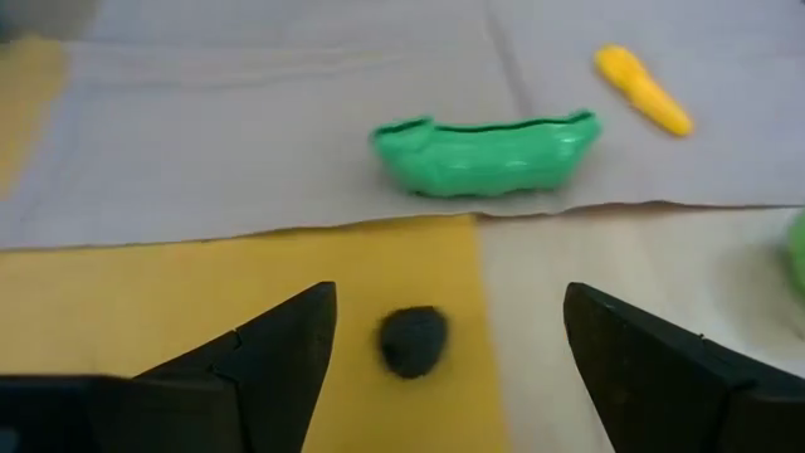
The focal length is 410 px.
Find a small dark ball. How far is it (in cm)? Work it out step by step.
Location: (413, 340)
Endpoints: (411, 307), (411, 379)
Size in pixels = 379 - 307 = 72 px
Actual size ≈ 2.3 cm
Depth = focal length × actual size / size in pixels = 410 × 2.3 / 72 = 13.1 cm
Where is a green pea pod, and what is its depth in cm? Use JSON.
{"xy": [484, 154], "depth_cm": 16.1}
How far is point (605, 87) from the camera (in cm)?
22.2
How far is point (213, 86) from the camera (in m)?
0.205
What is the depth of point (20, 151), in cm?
17.8
